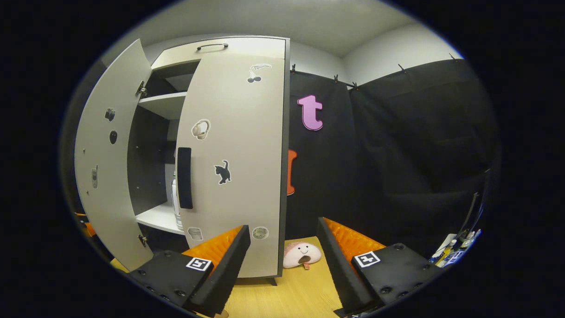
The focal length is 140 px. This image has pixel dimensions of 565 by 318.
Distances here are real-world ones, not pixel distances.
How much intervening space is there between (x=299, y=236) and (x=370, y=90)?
1255mm

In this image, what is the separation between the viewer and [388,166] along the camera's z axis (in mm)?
635

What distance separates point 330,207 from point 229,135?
0.79 metres

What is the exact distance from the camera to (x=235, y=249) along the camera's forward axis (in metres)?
0.09

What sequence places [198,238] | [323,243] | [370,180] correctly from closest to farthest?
1. [323,243]
2. [198,238]
3. [370,180]

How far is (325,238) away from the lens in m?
0.10

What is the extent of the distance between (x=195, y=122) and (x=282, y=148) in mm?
226

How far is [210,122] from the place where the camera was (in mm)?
277

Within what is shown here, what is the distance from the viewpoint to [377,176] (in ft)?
2.29

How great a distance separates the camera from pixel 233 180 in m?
0.30

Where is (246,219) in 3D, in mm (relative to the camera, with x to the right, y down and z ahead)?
(-90, 169, 311)

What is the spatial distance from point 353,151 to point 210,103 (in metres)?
0.89

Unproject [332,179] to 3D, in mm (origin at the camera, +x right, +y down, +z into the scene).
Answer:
(313, 141, 835)

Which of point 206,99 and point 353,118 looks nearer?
point 206,99

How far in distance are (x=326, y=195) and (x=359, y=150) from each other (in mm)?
409

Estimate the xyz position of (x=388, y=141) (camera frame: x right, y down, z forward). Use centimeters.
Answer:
(63.3, -13.4, 64.2)

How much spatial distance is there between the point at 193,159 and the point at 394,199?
930mm

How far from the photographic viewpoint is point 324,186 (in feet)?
2.70

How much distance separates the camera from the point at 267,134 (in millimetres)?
335

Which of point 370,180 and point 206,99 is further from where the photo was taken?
point 370,180

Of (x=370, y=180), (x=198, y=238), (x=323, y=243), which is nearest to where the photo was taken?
(x=323, y=243)

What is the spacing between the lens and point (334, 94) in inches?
35.67

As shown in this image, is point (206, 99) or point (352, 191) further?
point (352, 191)
